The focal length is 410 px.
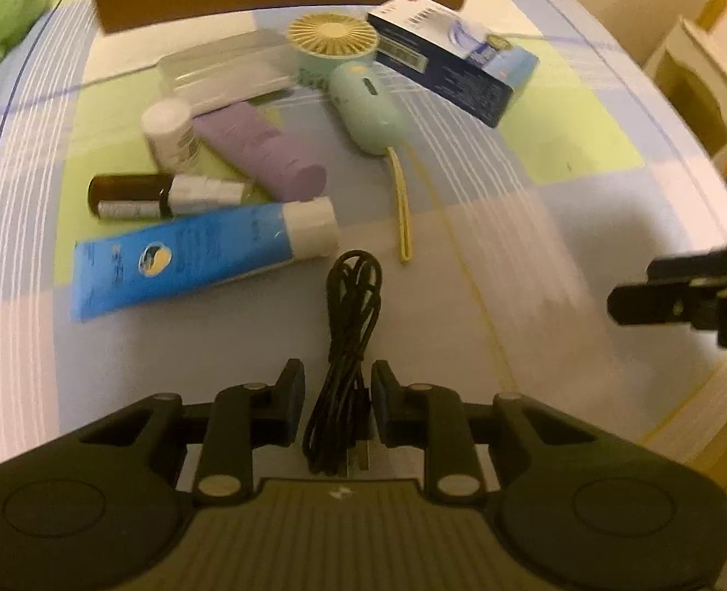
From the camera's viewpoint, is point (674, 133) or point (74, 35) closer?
point (74, 35)

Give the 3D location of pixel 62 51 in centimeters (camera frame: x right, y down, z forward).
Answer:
(-26.3, -21.2, 23.5)

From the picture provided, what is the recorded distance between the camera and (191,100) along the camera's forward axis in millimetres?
225

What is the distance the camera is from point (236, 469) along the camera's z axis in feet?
0.22

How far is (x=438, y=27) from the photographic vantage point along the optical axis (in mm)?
241

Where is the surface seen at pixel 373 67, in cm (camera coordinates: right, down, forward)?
(0.9, -16.8, 26.8)

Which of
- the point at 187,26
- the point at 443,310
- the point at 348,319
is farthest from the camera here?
the point at 187,26

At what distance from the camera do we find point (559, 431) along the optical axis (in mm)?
79

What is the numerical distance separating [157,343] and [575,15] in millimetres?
570

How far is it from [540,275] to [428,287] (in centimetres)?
7.1

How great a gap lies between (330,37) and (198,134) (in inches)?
4.26

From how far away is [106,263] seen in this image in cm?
17.7

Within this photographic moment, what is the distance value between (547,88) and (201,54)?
283 mm

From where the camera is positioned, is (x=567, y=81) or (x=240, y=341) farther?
(x=567, y=81)

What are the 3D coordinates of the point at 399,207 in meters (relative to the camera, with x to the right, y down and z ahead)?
(0.019, -0.046, 0.212)

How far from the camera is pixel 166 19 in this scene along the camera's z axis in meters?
0.26

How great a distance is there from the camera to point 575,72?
1.039 ft

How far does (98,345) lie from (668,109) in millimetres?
563

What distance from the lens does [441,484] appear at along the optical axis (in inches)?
2.50

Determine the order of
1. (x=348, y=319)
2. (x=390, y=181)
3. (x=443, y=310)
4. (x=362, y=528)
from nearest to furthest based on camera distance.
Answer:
(x=362, y=528) < (x=348, y=319) < (x=443, y=310) < (x=390, y=181)

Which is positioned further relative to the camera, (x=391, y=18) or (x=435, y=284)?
(x=391, y=18)

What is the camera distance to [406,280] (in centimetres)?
20.5

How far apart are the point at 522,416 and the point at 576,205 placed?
21.3cm
